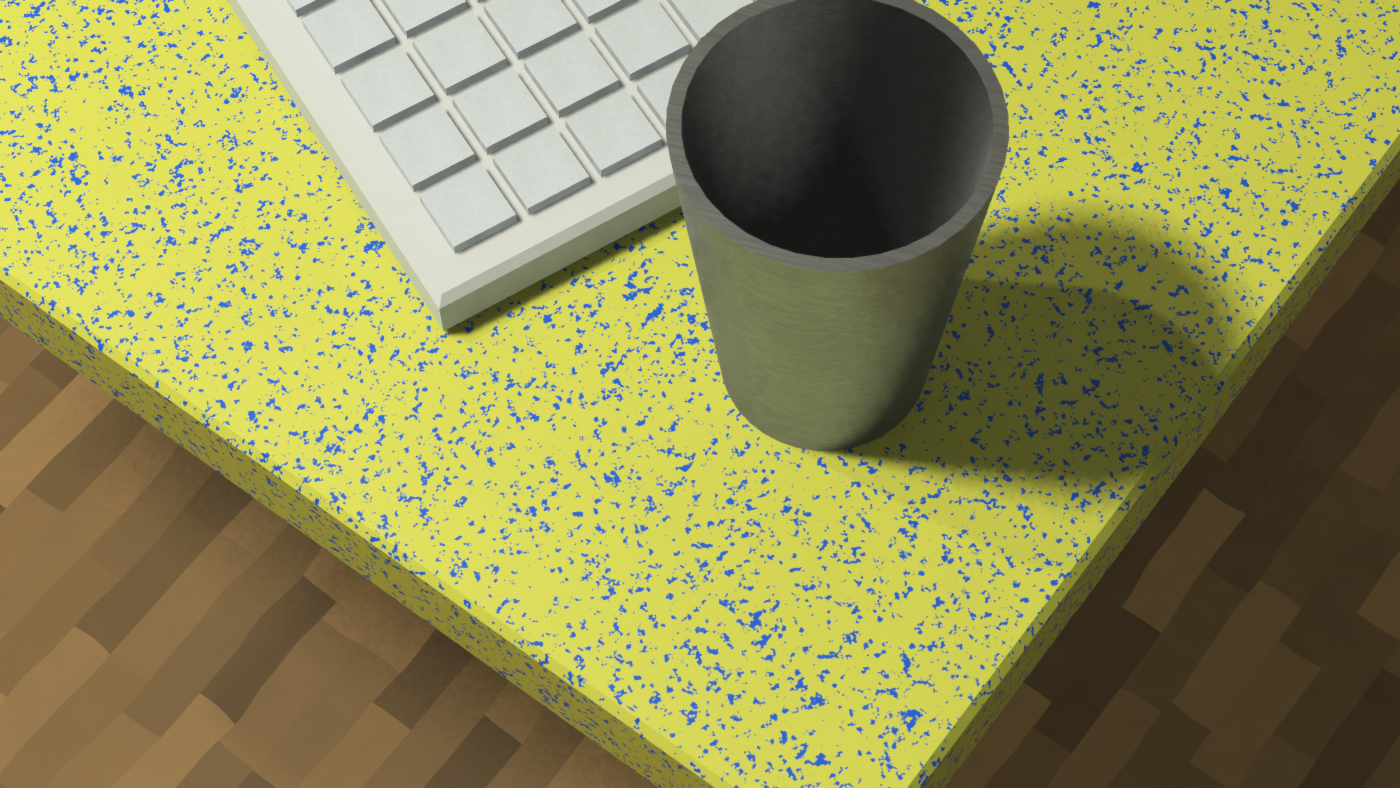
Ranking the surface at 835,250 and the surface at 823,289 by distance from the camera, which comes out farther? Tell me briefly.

Looks like the surface at 835,250.

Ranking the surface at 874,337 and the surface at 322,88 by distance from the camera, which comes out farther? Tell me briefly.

Looks like the surface at 322,88.

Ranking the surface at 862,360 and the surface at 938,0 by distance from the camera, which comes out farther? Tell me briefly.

Looks like the surface at 938,0.

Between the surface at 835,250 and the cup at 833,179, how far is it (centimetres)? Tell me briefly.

Just about 2.5 cm.

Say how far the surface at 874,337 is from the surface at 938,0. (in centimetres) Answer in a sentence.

I'd say 14.2 cm.

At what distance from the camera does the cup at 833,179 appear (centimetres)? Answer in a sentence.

The camera is 59.2 cm from the cup at 833,179.

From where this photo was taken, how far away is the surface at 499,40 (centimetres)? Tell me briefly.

About 63.9 cm from the camera.

